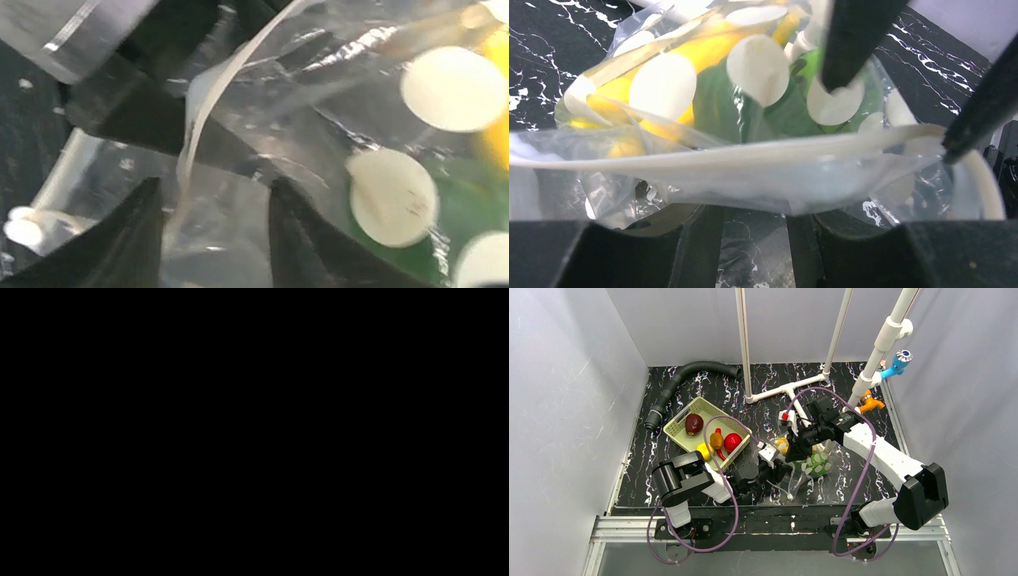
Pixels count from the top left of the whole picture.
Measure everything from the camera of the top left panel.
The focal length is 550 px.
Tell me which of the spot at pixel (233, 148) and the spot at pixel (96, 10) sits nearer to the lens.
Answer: spot at pixel (96, 10)
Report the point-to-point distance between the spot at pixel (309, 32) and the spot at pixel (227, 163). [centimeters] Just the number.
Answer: 5.3
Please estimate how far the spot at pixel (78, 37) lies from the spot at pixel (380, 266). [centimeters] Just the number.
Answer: 6.1
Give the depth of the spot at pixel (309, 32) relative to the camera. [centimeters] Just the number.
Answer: 18.7
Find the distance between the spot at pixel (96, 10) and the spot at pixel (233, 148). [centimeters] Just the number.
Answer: 10.8
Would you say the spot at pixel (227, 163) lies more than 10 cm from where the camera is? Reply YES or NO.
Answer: YES.
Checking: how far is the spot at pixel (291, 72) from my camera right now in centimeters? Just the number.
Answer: 19.0
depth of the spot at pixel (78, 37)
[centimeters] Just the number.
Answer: 8.8
